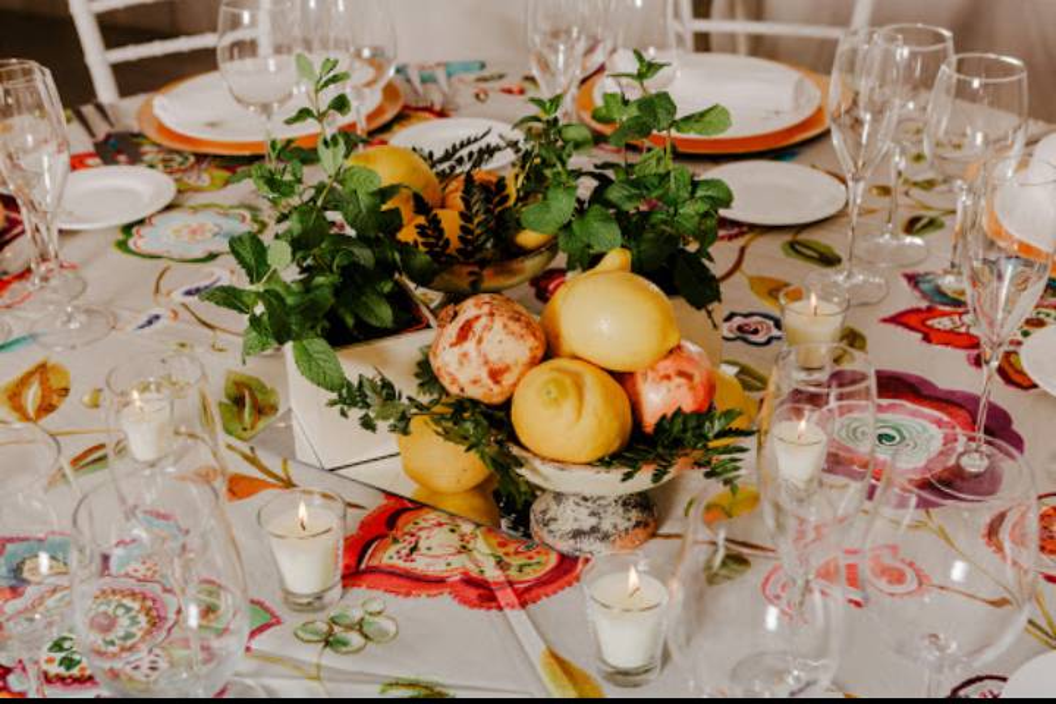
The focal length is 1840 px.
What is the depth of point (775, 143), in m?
1.96
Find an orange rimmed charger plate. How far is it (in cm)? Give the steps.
Position in the image: (250, 147)
Opposite edges: (147, 135), (396, 115)
Size in the image = sqrt((396 - 147)^2 + (135 - 115)^2) = 250 px
Real size: about 27.6 cm
Depth = focal length * real size / size in the image = 1840 * 27.6 / 250 = 203.1 cm
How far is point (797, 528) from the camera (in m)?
1.19
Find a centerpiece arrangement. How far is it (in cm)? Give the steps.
Position in the image: (473, 254)
Opposite edges: (231, 241), (706, 355)
Size in the image = sqrt((706 - 231)^2 + (355 - 241)^2) = 488 px
Real size: about 37.4 cm
Depth = focal length * real size / size in the image = 1840 * 37.4 / 488 = 141.0 cm
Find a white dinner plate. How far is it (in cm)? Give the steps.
Position in the image: (228, 115)
Opposite edges: (154, 106), (368, 112)
Size in the image = sqrt((368 - 154)^2 + (112 - 106)^2) = 214 px
Real size: about 23.7 cm
Depth = focal length * real size / size in the image = 1840 * 23.7 / 214 = 203.8 cm
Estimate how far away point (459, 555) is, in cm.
135.2
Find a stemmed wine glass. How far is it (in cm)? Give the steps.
Position in the image: (861, 138)
Opposite edges: (852, 302), (870, 30)
Size in the image = sqrt((870 - 852)^2 + (302 - 30)^2) = 273 px
Real size: about 25.1 cm
Depth = focal length * real size / size in the image = 1840 * 25.1 / 273 = 169.2 cm
